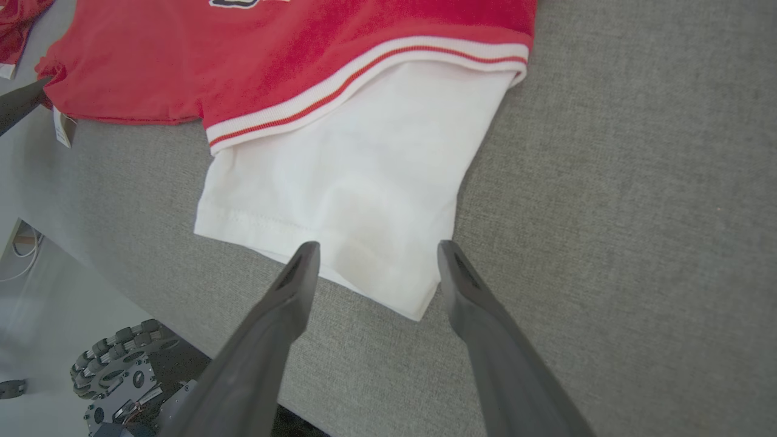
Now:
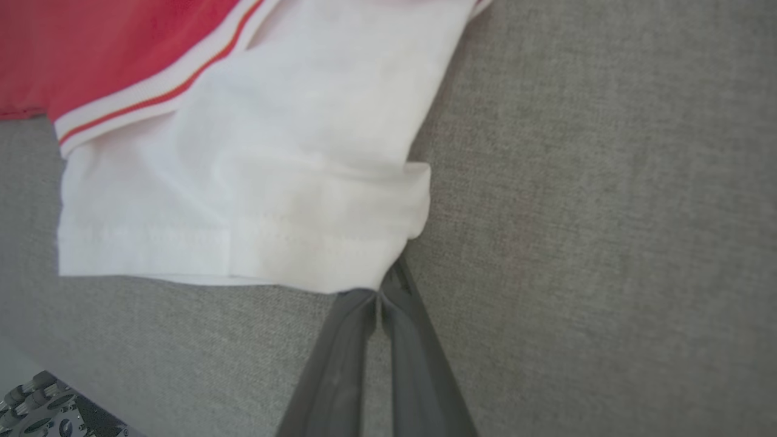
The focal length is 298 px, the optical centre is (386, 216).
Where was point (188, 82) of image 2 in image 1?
[303, 112]
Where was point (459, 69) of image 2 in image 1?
[500, 114]
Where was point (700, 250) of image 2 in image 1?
[668, 252]
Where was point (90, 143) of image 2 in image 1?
[231, 148]
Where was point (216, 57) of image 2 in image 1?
[325, 98]
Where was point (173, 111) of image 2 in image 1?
[290, 132]
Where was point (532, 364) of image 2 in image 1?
[538, 323]
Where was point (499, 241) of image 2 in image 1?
[521, 236]
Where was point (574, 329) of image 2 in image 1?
[571, 301]
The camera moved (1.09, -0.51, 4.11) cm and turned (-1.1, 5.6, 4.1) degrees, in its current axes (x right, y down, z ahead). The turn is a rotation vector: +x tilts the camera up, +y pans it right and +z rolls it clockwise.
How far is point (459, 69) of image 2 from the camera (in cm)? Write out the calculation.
Match in image 1: (500, 114)
Lens distortion: small
Corrected for the turn = (500, 114) rotated by (1.1, -5.6, -4.1) degrees = (461, 104)
Parallax in y = 104 - 69 = 35 px
Pixels from centre = 104 - 216 = -112 px
Depth = (focal length * move down - pixels from centre * move ahead) / parallax = (298 * (-0.51) - (-112) * 4.11) / 35 = (-151.98 - (-460.32)) / 35 = 308.34 / 35 = 8.8 cm
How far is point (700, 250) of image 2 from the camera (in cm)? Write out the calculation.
Match in image 1: (668, 252)
Lens distortion: too large to triangulate
Depth by eye ≈ 7.4 cm
